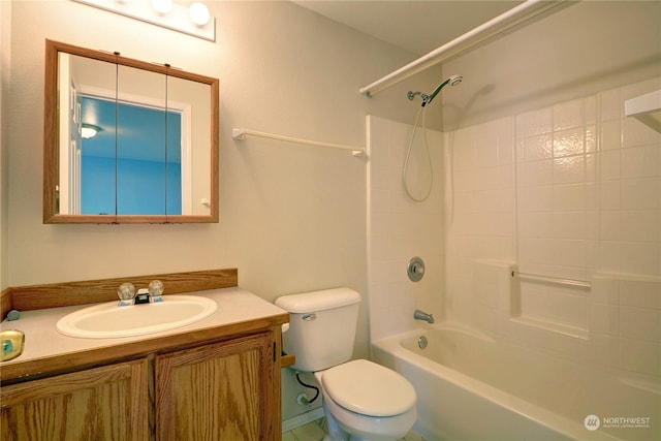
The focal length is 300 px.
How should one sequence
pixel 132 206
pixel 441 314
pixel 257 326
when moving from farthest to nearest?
1. pixel 441 314
2. pixel 132 206
3. pixel 257 326

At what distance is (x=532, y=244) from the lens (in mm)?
1867

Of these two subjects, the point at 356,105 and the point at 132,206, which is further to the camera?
the point at 356,105

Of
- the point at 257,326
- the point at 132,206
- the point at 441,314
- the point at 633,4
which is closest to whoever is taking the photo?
the point at 257,326

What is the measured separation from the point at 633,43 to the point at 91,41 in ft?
8.20

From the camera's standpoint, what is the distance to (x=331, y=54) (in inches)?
72.6

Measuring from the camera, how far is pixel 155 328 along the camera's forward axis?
91 cm

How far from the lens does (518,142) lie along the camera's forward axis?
1935 millimetres

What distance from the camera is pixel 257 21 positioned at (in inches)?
62.6

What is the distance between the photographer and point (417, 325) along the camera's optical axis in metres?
2.16

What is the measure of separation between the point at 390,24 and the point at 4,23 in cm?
182

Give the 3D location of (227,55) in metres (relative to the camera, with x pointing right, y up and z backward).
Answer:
(-0.51, 0.82, -1.50)

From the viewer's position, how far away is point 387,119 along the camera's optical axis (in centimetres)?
207

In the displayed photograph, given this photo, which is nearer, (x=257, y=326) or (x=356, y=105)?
(x=257, y=326)

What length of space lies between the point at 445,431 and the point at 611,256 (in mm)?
1235

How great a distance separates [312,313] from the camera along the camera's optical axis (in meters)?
1.52

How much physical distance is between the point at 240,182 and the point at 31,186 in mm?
768

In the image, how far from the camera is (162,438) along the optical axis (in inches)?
35.4

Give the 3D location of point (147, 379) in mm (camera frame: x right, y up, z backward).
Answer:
(-530, -460, -871)

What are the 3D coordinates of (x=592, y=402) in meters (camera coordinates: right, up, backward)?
(1.34, -0.93, -1.54)

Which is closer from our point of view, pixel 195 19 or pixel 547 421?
pixel 547 421

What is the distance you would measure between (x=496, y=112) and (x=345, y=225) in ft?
4.30

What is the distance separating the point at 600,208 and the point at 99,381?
225 cm
